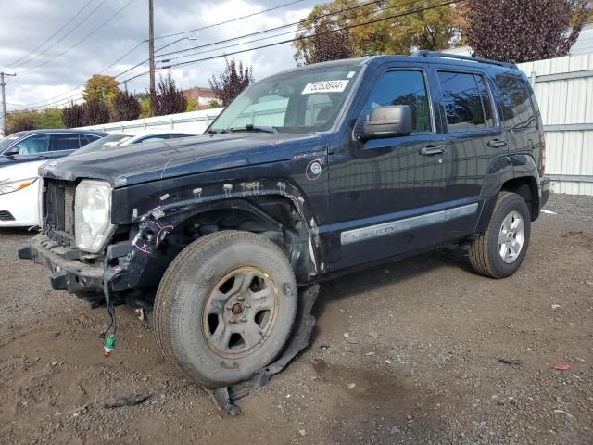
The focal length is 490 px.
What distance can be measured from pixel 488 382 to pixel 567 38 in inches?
608

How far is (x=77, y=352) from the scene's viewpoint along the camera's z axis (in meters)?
3.48

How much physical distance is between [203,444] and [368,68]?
2.76 m

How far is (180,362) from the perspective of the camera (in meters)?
2.73

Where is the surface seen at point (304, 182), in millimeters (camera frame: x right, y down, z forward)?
(51, -260, 3182)

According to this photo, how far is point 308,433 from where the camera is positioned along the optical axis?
8.38 ft

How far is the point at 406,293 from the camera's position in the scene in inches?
183

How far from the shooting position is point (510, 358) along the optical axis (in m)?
3.34

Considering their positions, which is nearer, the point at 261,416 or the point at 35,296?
the point at 261,416

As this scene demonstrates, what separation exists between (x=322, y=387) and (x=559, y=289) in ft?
9.53

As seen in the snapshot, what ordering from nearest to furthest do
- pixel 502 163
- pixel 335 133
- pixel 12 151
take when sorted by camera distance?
pixel 335 133
pixel 502 163
pixel 12 151

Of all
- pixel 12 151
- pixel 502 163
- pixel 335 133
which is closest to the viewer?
pixel 335 133

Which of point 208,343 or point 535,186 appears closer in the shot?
point 208,343

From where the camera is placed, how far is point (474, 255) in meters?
4.88

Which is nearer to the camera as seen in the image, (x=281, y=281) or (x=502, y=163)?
(x=281, y=281)

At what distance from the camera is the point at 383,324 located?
3.96 metres

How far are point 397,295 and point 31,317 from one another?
127 inches

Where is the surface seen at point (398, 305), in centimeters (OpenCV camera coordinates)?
(90, 73, 436)

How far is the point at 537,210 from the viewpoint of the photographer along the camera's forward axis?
5.36 meters

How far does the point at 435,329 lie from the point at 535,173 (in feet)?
7.53

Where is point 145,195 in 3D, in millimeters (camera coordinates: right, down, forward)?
(-803, -145, 2617)

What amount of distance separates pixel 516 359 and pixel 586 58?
28.9 ft

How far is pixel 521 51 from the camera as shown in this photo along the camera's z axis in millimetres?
14133
